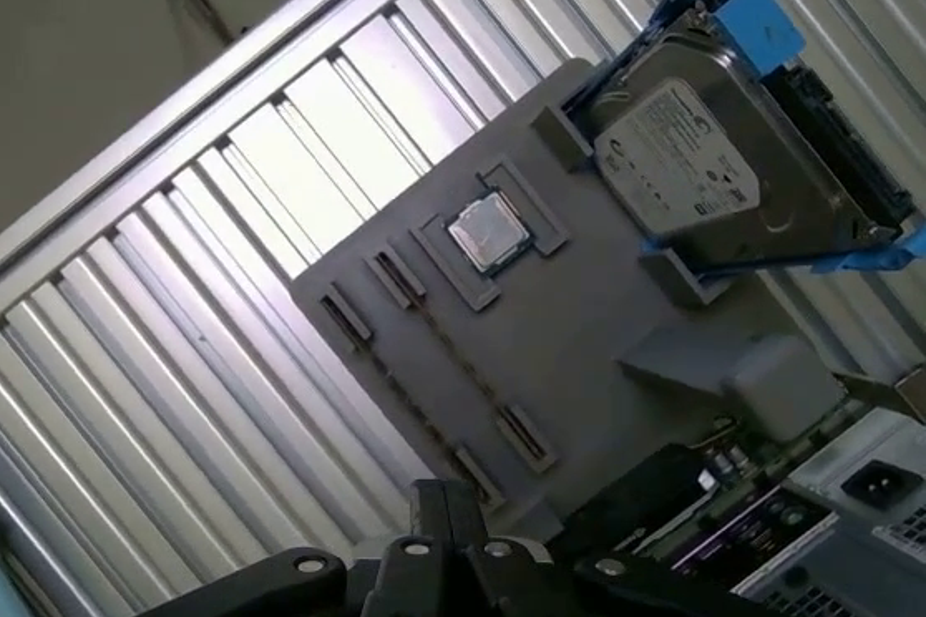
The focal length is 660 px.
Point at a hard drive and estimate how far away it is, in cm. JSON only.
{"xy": [739, 168], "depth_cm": 24.1}
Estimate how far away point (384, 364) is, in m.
0.354
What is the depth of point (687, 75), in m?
0.229
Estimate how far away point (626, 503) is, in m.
0.304
